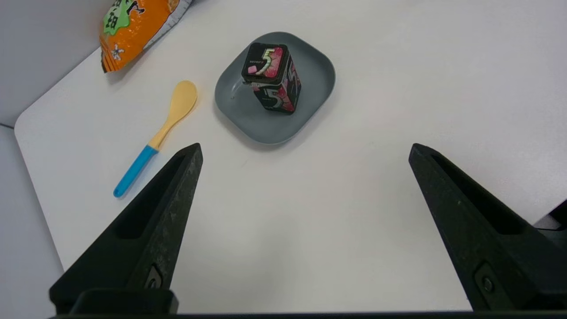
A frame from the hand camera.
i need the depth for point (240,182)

Roughly 34.4 centimetres

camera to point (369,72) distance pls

Roughly 34.1 centimetres

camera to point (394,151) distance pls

Roughly 30.8 centimetres

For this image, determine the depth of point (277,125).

Roughly 34.9 centimetres

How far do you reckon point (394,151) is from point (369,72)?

Roughly 10.2 centimetres

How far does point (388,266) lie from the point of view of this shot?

Roughly 27.9 centimetres

